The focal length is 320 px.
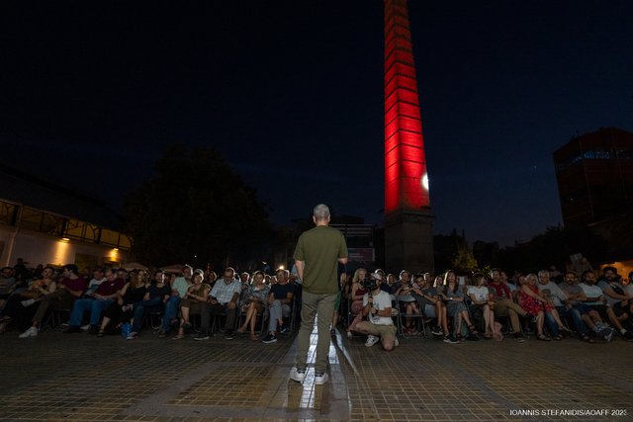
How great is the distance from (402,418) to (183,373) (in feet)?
9.51

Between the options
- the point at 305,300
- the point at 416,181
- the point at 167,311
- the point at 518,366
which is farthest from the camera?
the point at 416,181

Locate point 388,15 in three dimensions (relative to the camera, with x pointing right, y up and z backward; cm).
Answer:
(521, 1423, -2327)

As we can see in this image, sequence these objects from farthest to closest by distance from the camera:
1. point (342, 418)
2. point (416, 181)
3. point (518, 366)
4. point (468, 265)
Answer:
1. point (468, 265)
2. point (416, 181)
3. point (518, 366)
4. point (342, 418)

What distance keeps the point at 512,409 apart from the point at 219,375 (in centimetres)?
336

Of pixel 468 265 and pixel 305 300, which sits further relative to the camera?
pixel 468 265

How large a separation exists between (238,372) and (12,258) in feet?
78.3

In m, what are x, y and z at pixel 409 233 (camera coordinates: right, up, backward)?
(5.31, -1.29, -18.20)

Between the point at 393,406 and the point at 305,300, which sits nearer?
the point at 393,406

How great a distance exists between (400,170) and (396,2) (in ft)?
42.1

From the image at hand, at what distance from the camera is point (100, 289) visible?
8.01 metres

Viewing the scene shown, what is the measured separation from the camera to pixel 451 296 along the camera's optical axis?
7711mm

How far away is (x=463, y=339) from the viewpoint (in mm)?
7285

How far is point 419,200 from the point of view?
755 inches

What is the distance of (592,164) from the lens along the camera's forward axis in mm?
47000

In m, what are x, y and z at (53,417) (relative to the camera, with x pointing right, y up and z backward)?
(-2.33, -1.83, -2.84)

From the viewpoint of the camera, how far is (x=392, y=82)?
844 inches

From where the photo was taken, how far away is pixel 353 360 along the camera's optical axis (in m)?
5.07

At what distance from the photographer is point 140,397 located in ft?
10.8

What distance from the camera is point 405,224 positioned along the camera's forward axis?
18266 millimetres

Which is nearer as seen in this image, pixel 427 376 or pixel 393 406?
pixel 393 406

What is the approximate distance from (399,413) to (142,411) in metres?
2.37

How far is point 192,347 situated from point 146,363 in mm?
1406
